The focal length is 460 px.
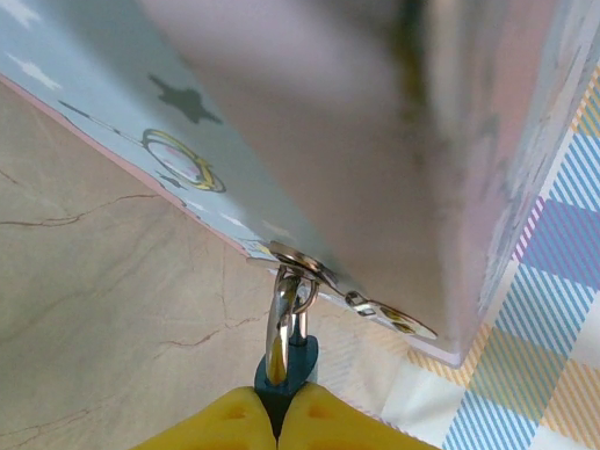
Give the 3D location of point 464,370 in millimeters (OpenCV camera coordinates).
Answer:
(214, 190, 595)

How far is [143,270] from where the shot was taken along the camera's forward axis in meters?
0.114

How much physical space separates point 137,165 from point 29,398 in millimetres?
58

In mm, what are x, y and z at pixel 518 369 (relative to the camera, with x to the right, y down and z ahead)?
(271, 180, 573)

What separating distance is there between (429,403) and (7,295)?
2.009 ft

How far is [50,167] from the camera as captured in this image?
3.29 inches

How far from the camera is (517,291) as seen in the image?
58.8 cm

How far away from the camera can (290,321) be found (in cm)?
9.3

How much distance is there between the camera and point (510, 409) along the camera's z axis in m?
0.568

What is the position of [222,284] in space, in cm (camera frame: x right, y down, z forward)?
(-2.6, 2.0, 14.8)

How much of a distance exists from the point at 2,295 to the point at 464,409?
2.019ft

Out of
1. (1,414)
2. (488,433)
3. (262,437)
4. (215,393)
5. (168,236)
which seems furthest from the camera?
(488,433)

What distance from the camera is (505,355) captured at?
1.906 feet

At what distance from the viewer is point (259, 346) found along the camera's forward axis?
188 millimetres

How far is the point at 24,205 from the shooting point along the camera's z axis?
0.081 m

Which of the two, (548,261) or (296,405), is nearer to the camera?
(296,405)

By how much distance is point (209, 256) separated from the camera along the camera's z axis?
13.7cm

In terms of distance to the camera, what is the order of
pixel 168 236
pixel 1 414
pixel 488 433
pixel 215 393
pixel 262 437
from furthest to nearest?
pixel 488 433 > pixel 215 393 > pixel 168 236 > pixel 1 414 > pixel 262 437

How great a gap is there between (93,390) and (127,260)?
36 mm

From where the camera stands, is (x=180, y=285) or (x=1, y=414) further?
(x=180, y=285)

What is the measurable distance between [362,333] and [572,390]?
37.2 centimetres

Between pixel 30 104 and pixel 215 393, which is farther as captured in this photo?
pixel 215 393

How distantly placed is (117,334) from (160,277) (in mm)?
18
